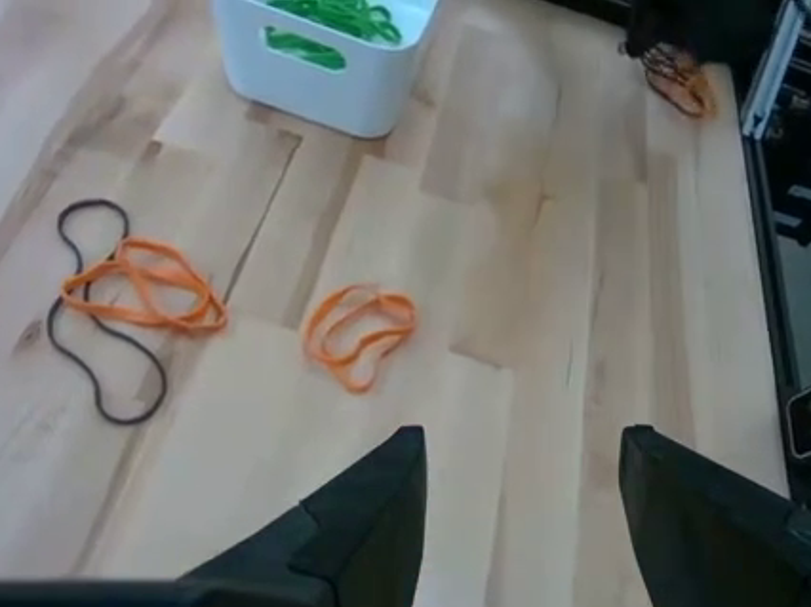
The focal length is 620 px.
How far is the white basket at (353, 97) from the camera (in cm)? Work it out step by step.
True span ≈ 13.2 cm
Edges: (225, 66), (415, 66)
Span in pixels = 415 - 225 = 190 px
Distance = focal length * true span / span in pixels = 620 * 13.2 / 190 = 43.1 cm
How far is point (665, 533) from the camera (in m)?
0.09
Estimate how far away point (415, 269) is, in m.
0.40
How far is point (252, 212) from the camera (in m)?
0.39
